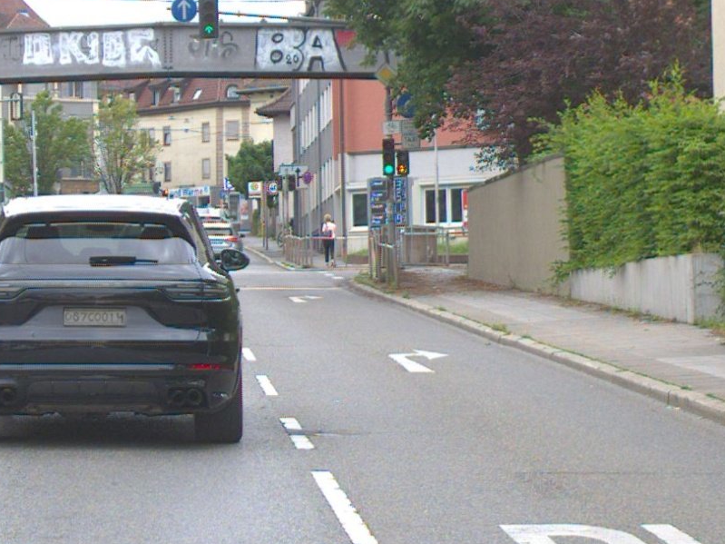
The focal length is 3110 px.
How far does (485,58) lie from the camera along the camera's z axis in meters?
57.6

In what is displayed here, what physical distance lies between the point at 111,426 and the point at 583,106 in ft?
112

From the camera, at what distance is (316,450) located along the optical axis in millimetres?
20346

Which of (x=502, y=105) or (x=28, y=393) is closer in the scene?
(x=28, y=393)

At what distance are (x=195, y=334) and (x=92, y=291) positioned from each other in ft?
2.34

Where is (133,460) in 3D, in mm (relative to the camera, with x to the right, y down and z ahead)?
(-1433, 1180, 19485)

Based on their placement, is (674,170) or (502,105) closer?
(674,170)

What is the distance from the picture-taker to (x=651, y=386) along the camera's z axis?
27.7 meters

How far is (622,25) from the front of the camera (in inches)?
2044

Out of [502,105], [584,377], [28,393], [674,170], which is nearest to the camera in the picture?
[28,393]

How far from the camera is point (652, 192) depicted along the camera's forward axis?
1670 inches

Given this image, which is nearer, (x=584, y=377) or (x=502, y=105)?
(x=584, y=377)

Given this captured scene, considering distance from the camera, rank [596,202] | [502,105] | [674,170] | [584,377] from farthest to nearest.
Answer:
1. [502,105]
2. [596,202]
3. [674,170]
4. [584,377]

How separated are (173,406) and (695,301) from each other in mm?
19881

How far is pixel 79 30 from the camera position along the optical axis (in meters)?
74.7

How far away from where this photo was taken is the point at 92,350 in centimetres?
1945

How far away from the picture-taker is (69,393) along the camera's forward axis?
19.5 metres

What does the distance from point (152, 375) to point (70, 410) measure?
0.58 m

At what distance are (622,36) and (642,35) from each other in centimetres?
71

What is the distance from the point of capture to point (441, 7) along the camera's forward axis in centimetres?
5589

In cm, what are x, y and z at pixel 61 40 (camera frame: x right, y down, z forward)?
(-727, -555, 7481)

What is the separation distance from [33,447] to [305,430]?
290 cm

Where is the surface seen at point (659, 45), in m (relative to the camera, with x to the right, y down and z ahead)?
(4.97, -3.77, 52.57)
